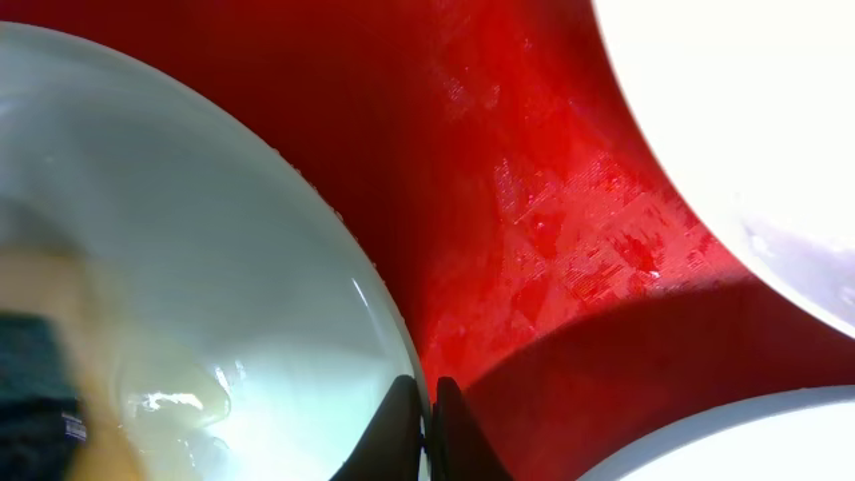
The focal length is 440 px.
Prompt: How far left/right must the TCP travel to sit in line with the white plate at pixel 152,185? Use mm.
Response: left by 68mm

Prompt: Still short of the white plate at pixel 152,185 after the jaws advance 42mm straight ahead?
Response: no

